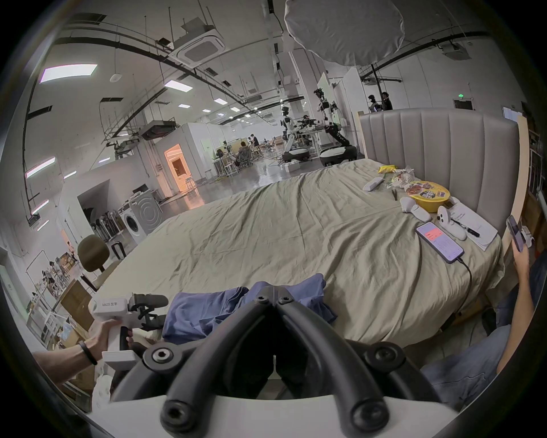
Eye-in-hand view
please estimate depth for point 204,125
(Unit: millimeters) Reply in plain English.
Seen from the camera, point 204,125 lies at a depth of 6794 mm.
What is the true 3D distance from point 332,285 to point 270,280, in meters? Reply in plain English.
distance from point 332,285 to point 270,280 is roughly 0.160 m
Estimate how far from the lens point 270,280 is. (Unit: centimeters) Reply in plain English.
From the lens, point 270,280 is about 40.3 cm away.
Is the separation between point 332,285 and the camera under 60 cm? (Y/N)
Y
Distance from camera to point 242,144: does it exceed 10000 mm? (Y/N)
N
